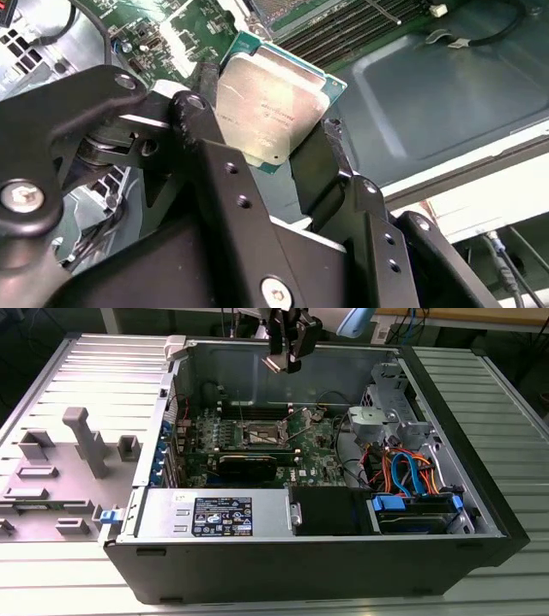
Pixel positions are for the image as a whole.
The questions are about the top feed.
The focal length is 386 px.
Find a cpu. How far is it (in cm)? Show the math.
Position in the image: (269, 114)
Opposite edges: (218, 80), (311, 130)
Apparent span = √((311 - 218)² + (130 - 80)²) = 106 px
Actual span ≈ 4.2 cm
Depth = focal length · actual span / apparent span = 386 · 4.2 / 106 = 15.3 cm
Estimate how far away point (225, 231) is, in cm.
7.0
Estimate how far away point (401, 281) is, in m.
0.082
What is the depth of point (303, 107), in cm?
14.5
